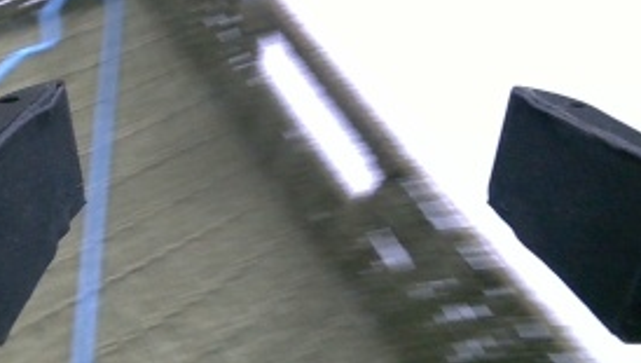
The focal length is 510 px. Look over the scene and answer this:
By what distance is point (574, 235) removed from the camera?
86 millimetres

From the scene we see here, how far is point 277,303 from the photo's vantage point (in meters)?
0.249

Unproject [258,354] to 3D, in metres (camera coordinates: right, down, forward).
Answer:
(-0.029, 0.080, 0.236)

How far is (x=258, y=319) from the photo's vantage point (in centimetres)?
24.3

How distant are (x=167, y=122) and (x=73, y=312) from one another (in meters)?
0.112

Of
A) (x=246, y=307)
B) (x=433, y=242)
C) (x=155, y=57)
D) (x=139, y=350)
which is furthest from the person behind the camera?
(x=155, y=57)

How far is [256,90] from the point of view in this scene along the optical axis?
26.4 centimetres

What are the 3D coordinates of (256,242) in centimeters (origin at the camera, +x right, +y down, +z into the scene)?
(-3.4, 3.1, 26.0)

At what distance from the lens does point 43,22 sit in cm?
28.4

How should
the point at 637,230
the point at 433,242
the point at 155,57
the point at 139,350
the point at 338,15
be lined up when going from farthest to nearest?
the point at 338,15 → the point at 155,57 → the point at 139,350 → the point at 433,242 → the point at 637,230

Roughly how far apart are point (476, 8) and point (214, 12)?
22.8 centimetres

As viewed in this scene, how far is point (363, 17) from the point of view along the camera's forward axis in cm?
36.6

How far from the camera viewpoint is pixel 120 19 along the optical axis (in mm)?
300

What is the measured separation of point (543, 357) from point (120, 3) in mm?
291

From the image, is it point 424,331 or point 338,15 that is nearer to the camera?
point 424,331

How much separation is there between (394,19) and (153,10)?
0.172m

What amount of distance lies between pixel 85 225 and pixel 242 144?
0.094 metres

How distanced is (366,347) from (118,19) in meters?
0.237

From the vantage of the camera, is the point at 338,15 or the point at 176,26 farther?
the point at 338,15

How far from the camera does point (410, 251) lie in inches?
8.43

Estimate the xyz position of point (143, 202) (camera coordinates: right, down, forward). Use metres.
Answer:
(-0.091, 0.011, 0.252)

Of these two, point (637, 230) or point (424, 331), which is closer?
point (637, 230)

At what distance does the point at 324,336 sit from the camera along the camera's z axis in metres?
0.248
